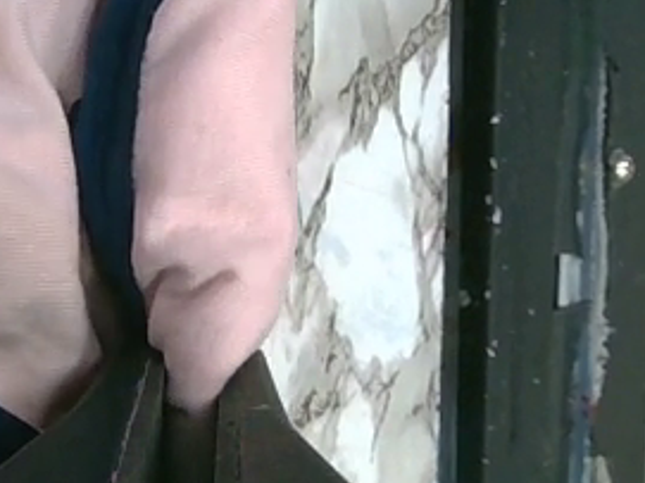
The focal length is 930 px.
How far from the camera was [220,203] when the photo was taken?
12.2cm

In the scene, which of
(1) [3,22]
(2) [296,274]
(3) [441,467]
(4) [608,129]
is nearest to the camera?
(1) [3,22]

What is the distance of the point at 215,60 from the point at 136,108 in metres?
0.012

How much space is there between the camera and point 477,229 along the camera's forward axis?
0.263m

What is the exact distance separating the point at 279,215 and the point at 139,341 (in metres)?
0.028

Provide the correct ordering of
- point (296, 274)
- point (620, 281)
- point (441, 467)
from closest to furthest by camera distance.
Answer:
1. point (296, 274)
2. point (441, 467)
3. point (620, 281)

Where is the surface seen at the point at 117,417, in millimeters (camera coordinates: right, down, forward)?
(-24, 20, 105)

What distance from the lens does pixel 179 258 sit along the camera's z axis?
121 millimetres

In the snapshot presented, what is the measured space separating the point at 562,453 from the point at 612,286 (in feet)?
0.194

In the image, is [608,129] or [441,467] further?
[608,129]

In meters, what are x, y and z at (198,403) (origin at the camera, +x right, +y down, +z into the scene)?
(-0.015, 0.020, 0.114)

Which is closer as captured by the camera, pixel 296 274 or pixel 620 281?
pixel 296 274

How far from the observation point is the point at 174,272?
121 millimetres

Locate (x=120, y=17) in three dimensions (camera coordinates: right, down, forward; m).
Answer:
(-0.028, -0.031, 0.126)

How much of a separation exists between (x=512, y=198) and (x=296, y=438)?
18.1cm

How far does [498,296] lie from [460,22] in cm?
7.7

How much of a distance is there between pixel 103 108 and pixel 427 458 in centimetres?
14.4

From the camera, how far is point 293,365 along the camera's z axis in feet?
0.619

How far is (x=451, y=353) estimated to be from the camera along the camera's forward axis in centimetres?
25.4

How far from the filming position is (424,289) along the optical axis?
229mm

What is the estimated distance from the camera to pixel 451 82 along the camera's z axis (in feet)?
0.785

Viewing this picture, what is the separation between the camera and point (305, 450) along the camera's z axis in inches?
3.83
